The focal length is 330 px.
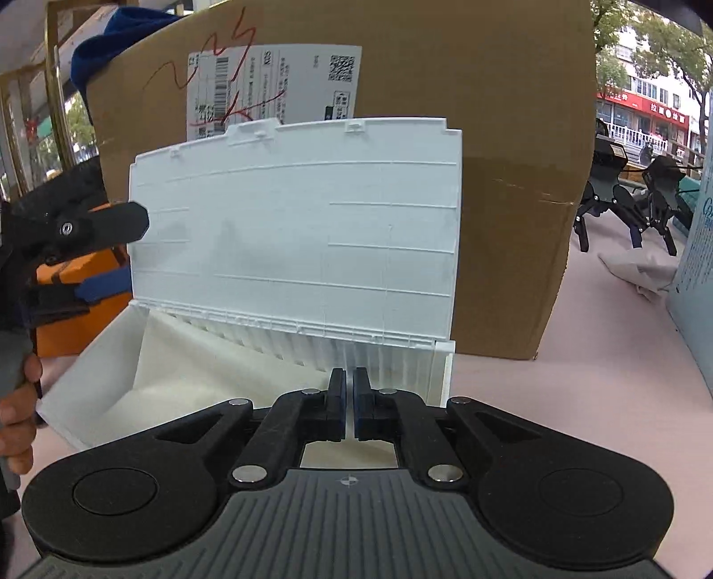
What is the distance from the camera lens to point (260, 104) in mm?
180

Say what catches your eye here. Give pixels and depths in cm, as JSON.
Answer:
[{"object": "big cardboard carton", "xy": [512, 133], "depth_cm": 14.8}]

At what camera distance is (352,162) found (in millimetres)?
128

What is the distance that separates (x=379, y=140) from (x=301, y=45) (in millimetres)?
100

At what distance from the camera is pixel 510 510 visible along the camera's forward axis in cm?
4.3

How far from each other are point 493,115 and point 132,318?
0.848 feet

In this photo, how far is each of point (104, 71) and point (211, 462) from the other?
1.098ft

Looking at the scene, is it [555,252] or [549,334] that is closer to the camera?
[555,252]

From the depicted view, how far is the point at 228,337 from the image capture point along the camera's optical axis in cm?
17.2

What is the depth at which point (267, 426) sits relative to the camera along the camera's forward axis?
0.08 metres

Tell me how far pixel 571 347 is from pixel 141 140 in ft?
1.36

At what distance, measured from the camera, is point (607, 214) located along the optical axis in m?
0.48

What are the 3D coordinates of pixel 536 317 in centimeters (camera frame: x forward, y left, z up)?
(21.2, -13.6, -1.4)

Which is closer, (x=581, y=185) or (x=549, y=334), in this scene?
(x=581, y=185)

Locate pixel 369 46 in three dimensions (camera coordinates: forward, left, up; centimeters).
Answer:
(14.4, -1.2, 13.8)

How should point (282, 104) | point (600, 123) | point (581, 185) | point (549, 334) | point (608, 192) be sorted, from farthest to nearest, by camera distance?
point (600, 123) > point (608, 192) > point (549, 334) > point (282, 104) > point (581, 185)

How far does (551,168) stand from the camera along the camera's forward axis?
0.493 ft

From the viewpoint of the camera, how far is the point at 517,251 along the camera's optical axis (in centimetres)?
18.7
